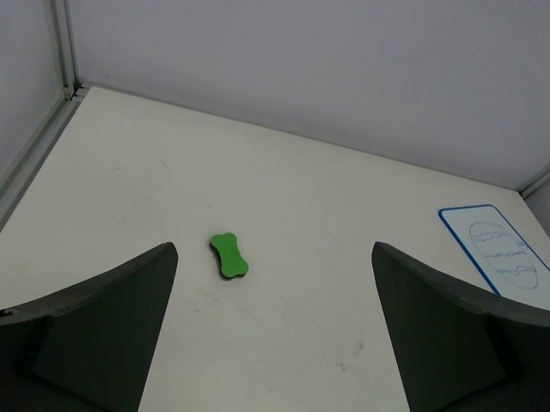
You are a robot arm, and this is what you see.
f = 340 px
What is the forward (approach-axis) distance from the jaw tips to the small green eraser block at (234,266)? 16.4 cm.
Q: lateral offset of the small green eraser block at (234,266) from the end effector's fingertips. Best guess: 6.0 cm to the left.
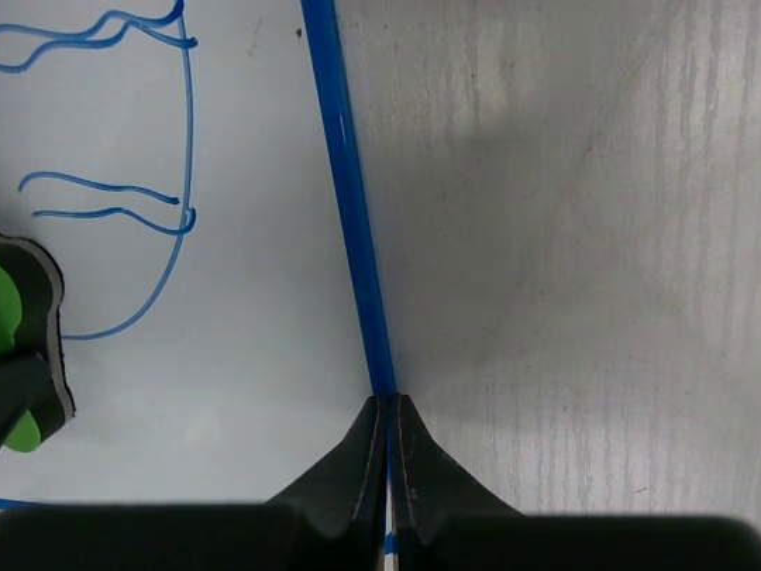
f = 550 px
What is the forward (approach-axis) distance from the jaw tips to the whiteboard at (214,353)? 2.0 cm.
Q: lateral offset of the green eraser at (2,282) from the end effector's fingertips. Best guess: 10.5 cm to the left.
